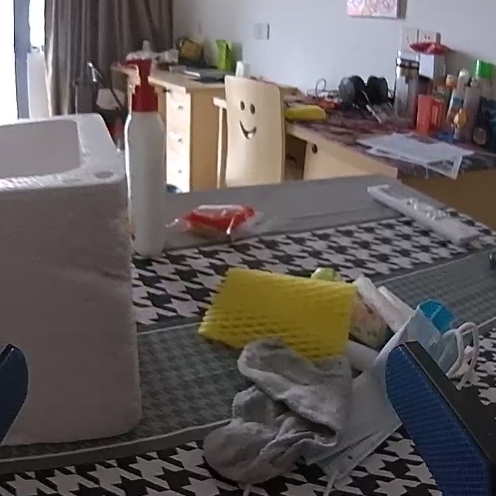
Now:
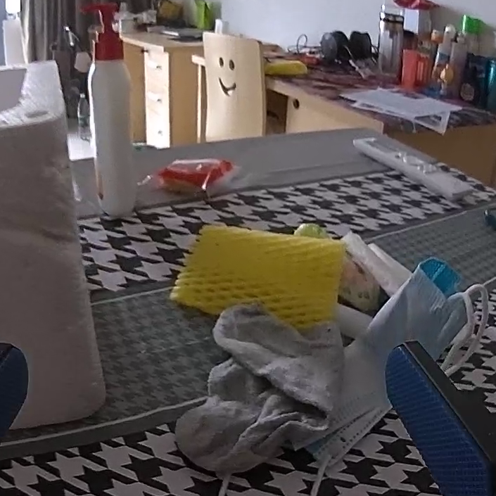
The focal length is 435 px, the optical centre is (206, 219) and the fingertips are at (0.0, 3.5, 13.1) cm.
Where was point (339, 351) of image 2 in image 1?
[348, 381]
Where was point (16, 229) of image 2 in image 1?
[81, 269]
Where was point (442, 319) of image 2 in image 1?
[438, 352]
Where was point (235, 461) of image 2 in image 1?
[255, 472]
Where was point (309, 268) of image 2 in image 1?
[324, 308]
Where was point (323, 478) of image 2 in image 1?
[332, 490]
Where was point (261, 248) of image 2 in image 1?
[281, 289]
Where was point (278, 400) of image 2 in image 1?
[294, 421]
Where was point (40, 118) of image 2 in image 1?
[107, 178]
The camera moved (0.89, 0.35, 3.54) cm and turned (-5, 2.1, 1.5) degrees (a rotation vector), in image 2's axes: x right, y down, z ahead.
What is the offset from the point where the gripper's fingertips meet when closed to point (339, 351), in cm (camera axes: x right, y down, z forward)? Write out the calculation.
In image 1: (348, 381)
Lens distortion: too large to triangulate
Estimated depth: about 22.5 cm
Right of the camera: about 7.4 cm
Down from the camera: about 7.3 cm
Offset = (right, down, depth) - fingertips = (7.4, 7.3, 22.5) - (0.0, 3.5, 13.1) = (7.4, 3.8, 9.4) cm
Between the fingers? no
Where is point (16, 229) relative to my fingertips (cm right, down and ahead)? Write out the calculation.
In image 1: (81, 269)
Lens distortion: too large to triangulate
Estimated depth: about 15.0 cm
Right of the camera: about -7.0 cm
Down from the camera: about 0.4 cm
Offset = (right, down, depth) - fingertips = (-7.0, 0.4, 15.0) - (0.0, 3.5, 13.1) = (-7.0, -3.1, 1.9) cm
Between the fingers? no
